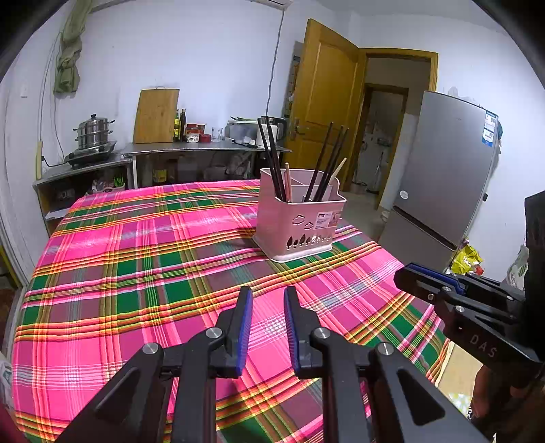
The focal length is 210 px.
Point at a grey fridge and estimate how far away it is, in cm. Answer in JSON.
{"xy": [422, 214], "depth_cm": 94.9}
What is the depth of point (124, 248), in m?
0.317
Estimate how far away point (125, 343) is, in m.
0.181
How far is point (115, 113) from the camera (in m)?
1.044
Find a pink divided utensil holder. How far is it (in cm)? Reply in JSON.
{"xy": [298, 229], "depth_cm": 35.2}
